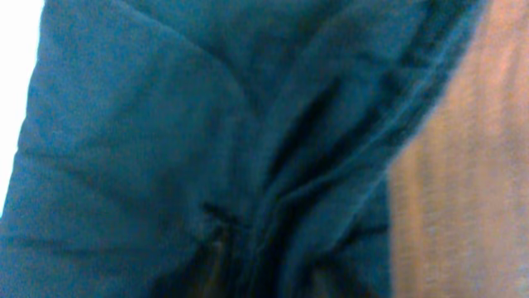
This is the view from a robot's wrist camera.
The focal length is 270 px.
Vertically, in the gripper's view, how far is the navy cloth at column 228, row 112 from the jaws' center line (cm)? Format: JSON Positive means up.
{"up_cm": 3}
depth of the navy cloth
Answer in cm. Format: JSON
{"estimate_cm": 14}
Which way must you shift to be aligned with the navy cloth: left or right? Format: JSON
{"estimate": "left"}
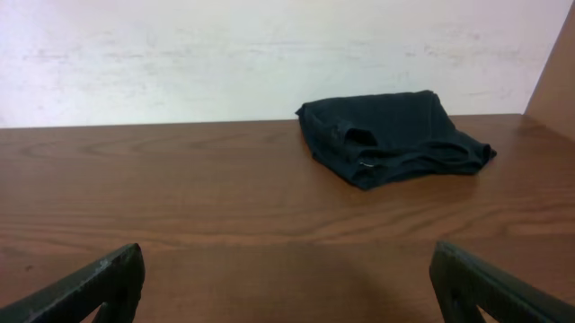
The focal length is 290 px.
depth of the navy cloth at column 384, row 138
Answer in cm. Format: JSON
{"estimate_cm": 47}
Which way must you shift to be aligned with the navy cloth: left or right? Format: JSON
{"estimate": "right"}
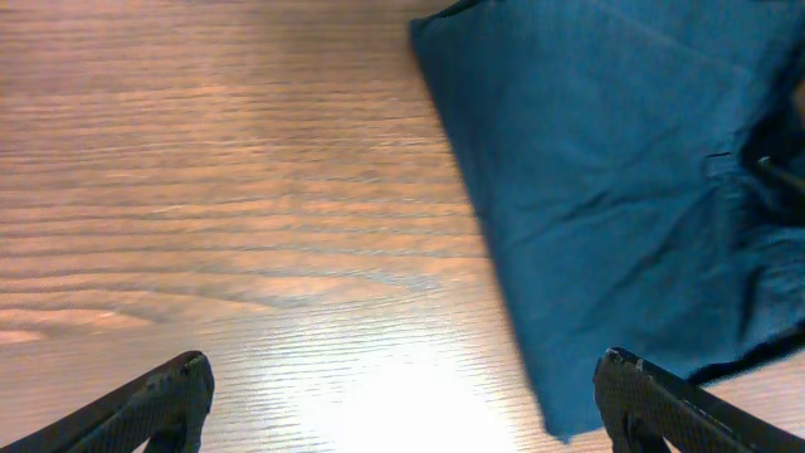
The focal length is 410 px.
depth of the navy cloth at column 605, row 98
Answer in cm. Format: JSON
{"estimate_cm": 28}
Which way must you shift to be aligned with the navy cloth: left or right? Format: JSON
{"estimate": "right"}
